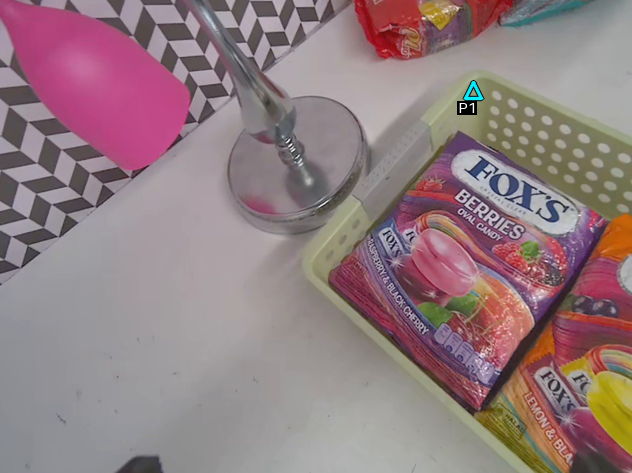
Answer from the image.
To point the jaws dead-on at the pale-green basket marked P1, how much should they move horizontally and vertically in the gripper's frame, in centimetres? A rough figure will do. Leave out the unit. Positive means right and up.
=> (11, 1)
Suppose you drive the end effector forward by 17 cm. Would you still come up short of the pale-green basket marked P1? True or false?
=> True
